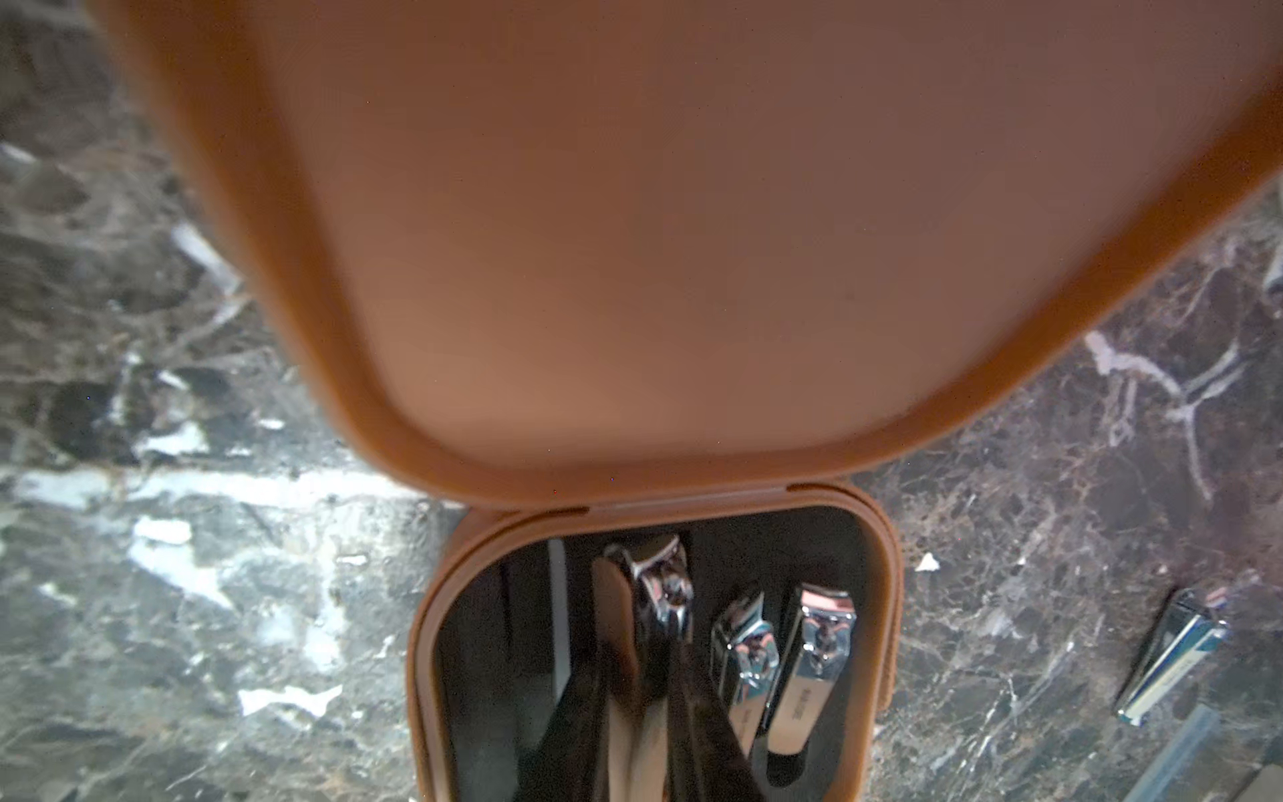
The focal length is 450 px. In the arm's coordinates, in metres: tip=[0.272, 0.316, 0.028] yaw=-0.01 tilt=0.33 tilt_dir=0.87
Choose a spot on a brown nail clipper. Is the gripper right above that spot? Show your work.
Brown nail clipper: pixel (661, 585)
Where the gripper would land: (638, 668)
Error right in the picture ≈ 0.005 m
Error up in the picture ≈ 0.019 m
Picture right, in the arm's axes = (cos(yaw), sin(yaw)) = (cos(-0.01), sin(-0.01)) = (1.000, -0.010)
Picture up, in the arm's axes = (-sin(yaw), cos(yaw)) = (0.010, 1.000)
Move = error right × picture right + error up × picture up = 0.005 × (1.000, -0.010) + 0.019 × (0.010, 1.000) = (0.005, 0.019) m
Goal = tip + move = (0.272, 0.316) + (0.005, 0.019) = (0.277, 0.335) m
Distance to move = √(0.005² + 0.019²) = 0.01965 m
Lined up (within 0.02 m)? 0.01965 < 0.02, so yes
